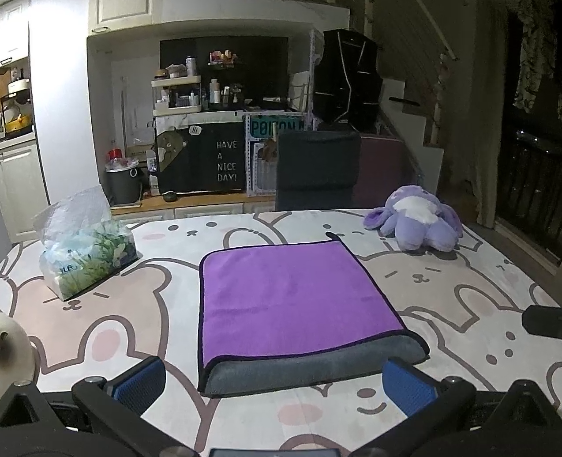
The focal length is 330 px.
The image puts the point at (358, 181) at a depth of 2.17 m.
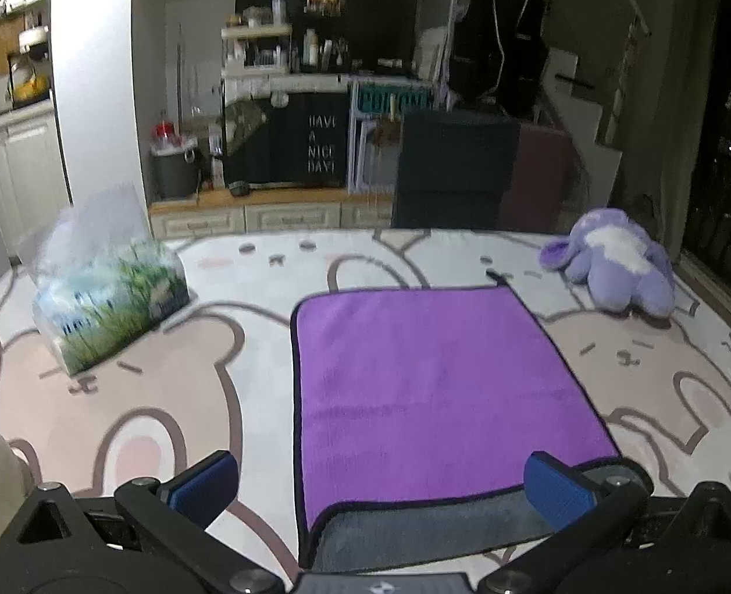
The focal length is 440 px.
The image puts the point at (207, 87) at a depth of 2.13 m.
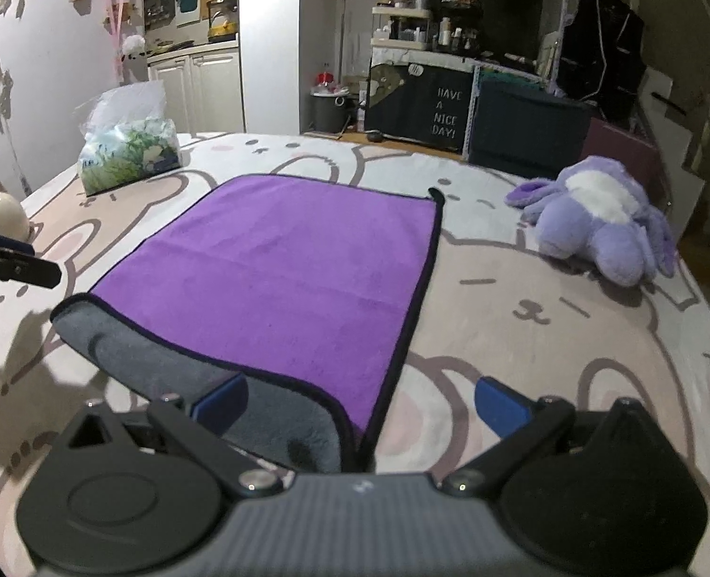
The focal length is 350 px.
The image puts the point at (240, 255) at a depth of 0.32 m.
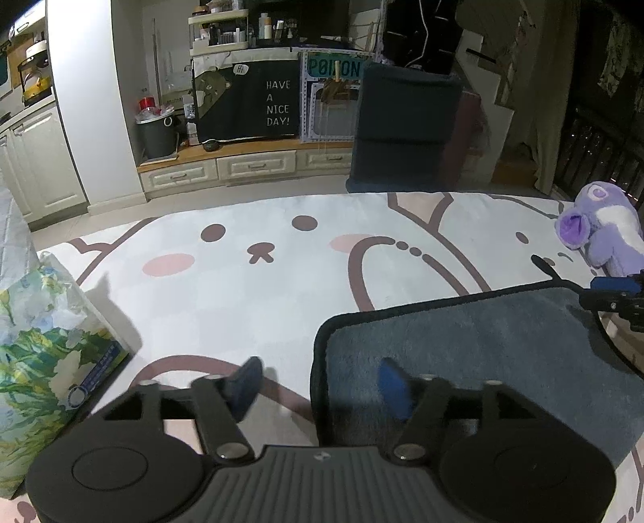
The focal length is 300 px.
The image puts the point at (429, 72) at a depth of 1.35 m.
